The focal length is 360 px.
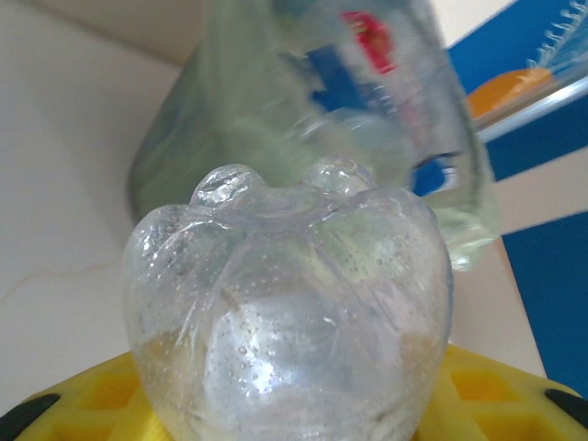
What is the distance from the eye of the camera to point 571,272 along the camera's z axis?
650 millimetres

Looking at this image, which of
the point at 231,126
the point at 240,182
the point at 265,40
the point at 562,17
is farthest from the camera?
the point at 562,17

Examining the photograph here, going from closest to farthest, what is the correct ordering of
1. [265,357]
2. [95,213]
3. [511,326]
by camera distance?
[265,357] → [95,213] → [511,326]

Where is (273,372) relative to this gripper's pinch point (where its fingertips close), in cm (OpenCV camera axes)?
(-0.5, -1.1, -3.6)

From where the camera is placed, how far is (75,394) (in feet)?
0.209

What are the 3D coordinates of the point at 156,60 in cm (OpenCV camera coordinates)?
(-18.8, -21.8, 48.9)

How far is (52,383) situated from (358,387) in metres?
0.340

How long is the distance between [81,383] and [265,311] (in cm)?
4.0

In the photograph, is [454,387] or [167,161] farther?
[167,161]

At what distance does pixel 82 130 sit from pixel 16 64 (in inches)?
3.38

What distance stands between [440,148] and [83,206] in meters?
0.343

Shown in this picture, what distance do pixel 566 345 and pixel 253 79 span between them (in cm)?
74.6

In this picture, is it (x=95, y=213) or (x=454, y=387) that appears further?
(x=95, y=213)

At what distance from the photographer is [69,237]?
1.132 ft

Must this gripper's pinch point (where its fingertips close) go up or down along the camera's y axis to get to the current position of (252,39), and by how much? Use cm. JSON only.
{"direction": "up", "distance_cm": 12.8}

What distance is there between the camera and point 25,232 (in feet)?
1.061

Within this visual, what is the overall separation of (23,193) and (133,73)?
8.27 inches

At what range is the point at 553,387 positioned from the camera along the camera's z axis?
0.064m

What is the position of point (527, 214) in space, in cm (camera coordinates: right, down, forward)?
(46.7, -1.1, 71.7)

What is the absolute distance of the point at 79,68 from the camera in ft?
1.352

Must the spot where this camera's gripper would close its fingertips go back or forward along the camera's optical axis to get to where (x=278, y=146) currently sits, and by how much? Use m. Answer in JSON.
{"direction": "forward", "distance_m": 0.104}

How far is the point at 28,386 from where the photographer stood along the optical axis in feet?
0.950

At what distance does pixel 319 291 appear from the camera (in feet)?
0.211

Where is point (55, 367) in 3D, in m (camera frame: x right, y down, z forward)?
(-0.204, 0.126, 0.304)

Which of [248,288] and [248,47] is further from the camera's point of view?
[248,47]

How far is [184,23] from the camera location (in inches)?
18.59

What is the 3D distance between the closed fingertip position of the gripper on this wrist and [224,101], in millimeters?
177
